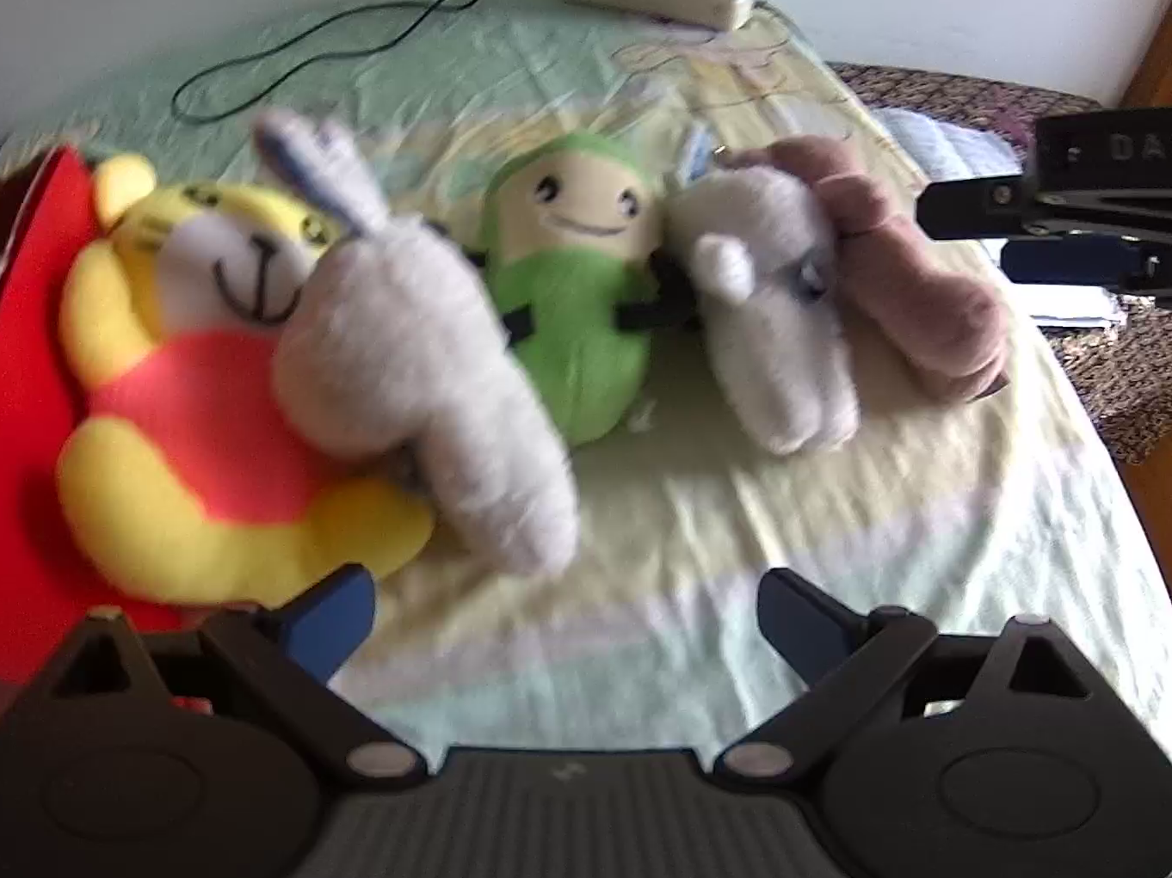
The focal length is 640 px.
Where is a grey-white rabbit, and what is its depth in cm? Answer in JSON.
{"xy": [416, 362], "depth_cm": 16.4}
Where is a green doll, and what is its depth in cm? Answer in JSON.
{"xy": [580, 293], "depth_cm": 22.1}
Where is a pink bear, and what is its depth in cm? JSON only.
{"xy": [924, 276], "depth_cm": 21.5}
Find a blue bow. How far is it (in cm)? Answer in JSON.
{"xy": [813, 281], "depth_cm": 23.4}
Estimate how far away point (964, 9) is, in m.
0.609
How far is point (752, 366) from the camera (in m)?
0.217
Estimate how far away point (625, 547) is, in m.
0.236
